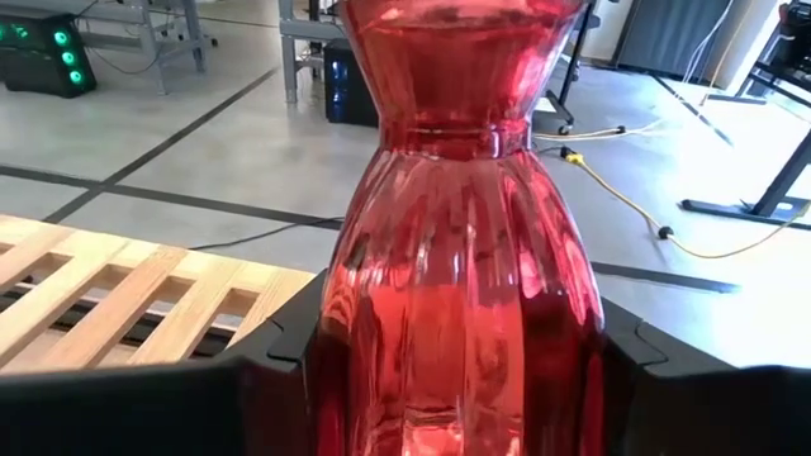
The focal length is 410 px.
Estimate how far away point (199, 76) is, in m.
3.246
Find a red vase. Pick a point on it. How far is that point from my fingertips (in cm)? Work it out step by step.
Where the fingertips would meet: at (444, 296), depth ≈ 10.9 cm
Red vase: at (460, 335), depth ≈ 6.8 cm
Ahead = object depth - fingertip depth = 6.8 - 10.9 = -4.1 cm
Right of the fingertips ≈ -0.1 cm
Down from the fingertips ≈ 0.0 cm
Distance = sqrt(ahead^2 + right^2 + down^2) = sqrt((-4.1)^2 + (-0.1)^2 + 0.0^2) = 4.1 cm
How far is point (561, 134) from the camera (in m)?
2.950
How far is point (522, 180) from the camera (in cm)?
7.2
